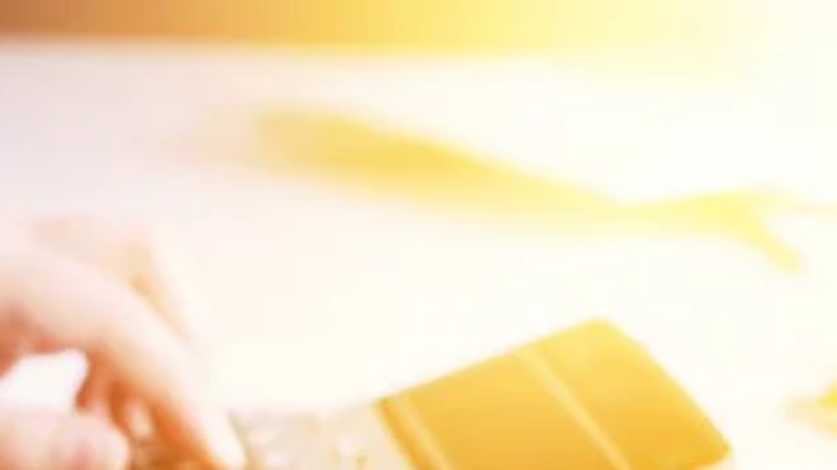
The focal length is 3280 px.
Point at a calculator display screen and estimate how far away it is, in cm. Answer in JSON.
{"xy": [548, 432], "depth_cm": 68.4}
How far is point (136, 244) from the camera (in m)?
0.777
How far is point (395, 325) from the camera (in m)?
0.835
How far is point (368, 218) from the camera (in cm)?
93.4
